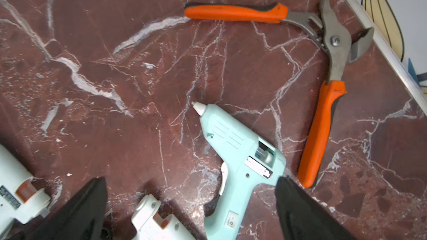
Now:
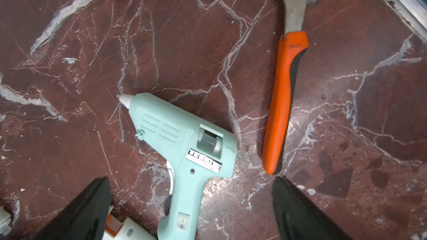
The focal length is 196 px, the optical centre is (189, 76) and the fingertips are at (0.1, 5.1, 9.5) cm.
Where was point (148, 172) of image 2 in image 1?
[197, 174]
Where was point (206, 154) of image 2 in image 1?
[261, 162]
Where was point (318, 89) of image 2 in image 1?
[344, 126]
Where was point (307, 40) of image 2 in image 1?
[345, 88]
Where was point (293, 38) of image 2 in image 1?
[336, 85]
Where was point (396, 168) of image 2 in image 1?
[396, 197]
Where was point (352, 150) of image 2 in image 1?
[366, 178]
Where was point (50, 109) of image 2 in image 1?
[119, 103]
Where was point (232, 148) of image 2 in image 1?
[282, 161]
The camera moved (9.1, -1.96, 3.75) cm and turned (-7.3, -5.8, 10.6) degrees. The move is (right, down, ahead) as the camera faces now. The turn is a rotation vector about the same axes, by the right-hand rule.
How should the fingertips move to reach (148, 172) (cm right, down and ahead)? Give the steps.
In image 1: (197, 174)
Lens distortion: small
Corrected for the turn = (197, 174) rotated by (7.3, 5.8, -10.6) degrees = (231, 141)
Disparity in x = 231 - 148 = 83 px
Pixels from centre = 231 - 189 = 42 px
Depth = (focal length * move right - pixels from centre * move ahead) / disparity = (196 * 9.1 - 42 * 3.75) / 83 = (1783.6 - 157.5) / 83 = 1626.1 / 83 = 19.6 cm
Right of the camera ~ -4.1 cm
Down from the camera ~ 8.9 cm
Offset = (right, down, depth) - fingertips = (-4.1, 8.9, 19.6) - (0.1, 5.1, 9.5) = (-4.2, 3.8, 10.1) cm
Between the fingers? no
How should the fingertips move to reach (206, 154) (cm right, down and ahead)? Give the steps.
In image 1: (261, 162)
Lens distortion: small
Corrected for the turn = (261, 162) rotated by (7.3, 5.8, -10.6) degrees = (293, 121)
Disparity in x = 293 - 206 = 87 px
Pixels from centre = 293 - 189 = 104 px
Depth = (focal length * move right - pixels from centre * move ahead) / disparity = (196 * 9.1 - 104 * 3.75) / 87 = (1783.6 - 390) / 87 = 1393.6 / 87 = 16.0 cm
Right of the camera ~ 1.4 cm
Down from the camera ~ 5.9 cm
Offset = (right, down, depth) - fingertips = (1.4, 5.9, 16.0) - (0.1, 5.1, 9.5) = (1.3, 0.8, 6.5) cm
Between the fingers? no
